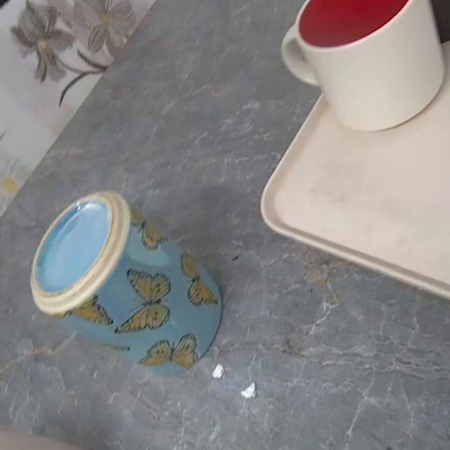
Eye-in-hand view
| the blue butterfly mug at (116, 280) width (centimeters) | 7.6 |
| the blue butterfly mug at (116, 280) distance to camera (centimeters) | 27.6 |
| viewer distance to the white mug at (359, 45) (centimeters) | 29.0 |
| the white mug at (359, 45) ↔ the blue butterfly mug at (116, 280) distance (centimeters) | 20.1 |
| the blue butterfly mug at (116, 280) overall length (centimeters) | 13.6 |
